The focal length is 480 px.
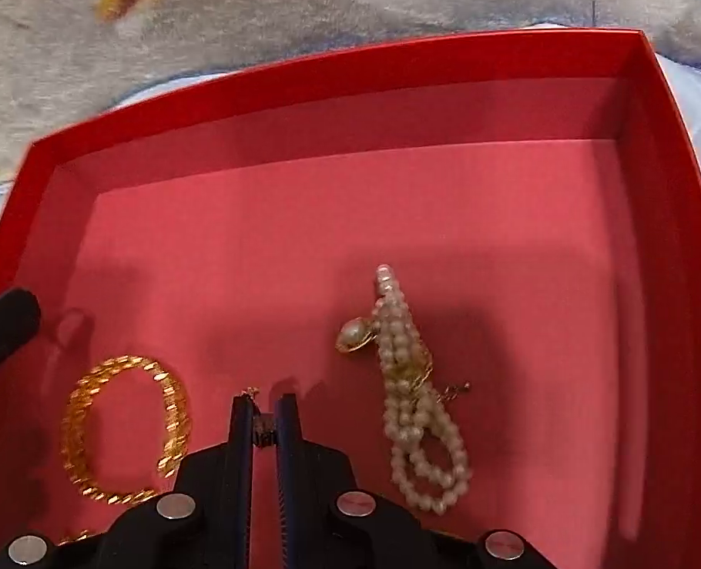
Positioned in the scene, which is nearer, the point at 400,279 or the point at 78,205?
the point at 400,279

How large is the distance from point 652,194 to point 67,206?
233mm

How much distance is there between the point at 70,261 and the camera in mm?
197

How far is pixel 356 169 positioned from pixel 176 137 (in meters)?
0.07

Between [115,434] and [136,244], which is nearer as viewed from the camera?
[115,434]

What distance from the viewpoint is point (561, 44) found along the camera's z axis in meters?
0.11

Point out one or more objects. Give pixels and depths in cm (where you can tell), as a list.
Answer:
- pearl strand (416, 393)
- red tray (339, 85): 14.1 cm
- gold chain (123, 424)

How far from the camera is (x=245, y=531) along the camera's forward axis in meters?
0.07

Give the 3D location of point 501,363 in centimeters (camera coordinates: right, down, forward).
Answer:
(4.4, 2.2, 13.1)

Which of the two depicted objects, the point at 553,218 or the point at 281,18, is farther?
the point at 281,18

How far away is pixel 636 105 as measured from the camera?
0.373ft

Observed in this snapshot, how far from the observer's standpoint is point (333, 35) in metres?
0.20

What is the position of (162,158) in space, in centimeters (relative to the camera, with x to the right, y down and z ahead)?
(-7.7, -5.4, 18.4)

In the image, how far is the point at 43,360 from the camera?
180mm

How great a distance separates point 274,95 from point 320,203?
42 millimetres

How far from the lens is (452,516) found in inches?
4.70

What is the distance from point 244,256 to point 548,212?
0.11 meters

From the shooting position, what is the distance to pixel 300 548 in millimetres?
71
